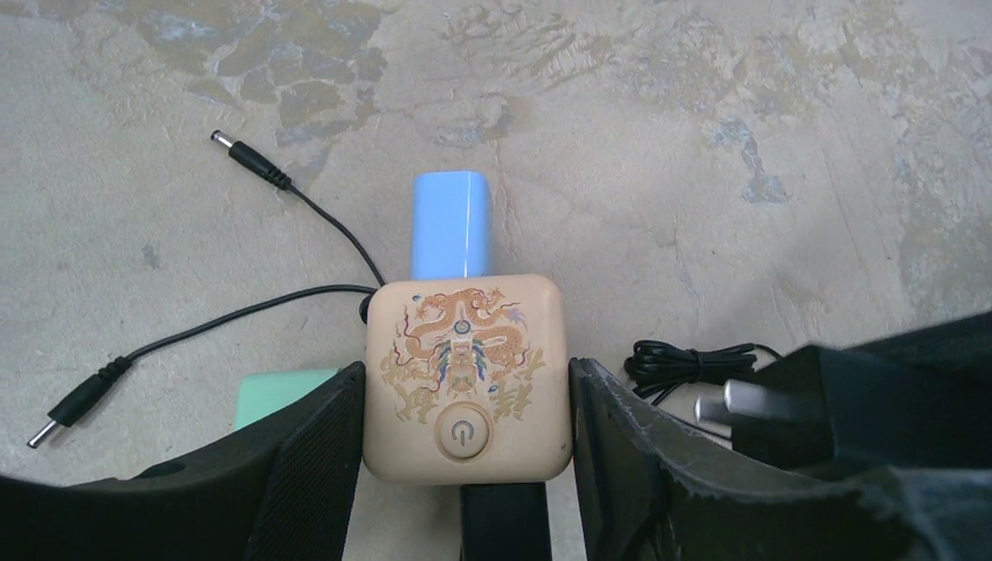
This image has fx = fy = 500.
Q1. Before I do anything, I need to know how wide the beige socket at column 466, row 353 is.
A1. The beige socket at column 466, row 353: about 54 millimeters.

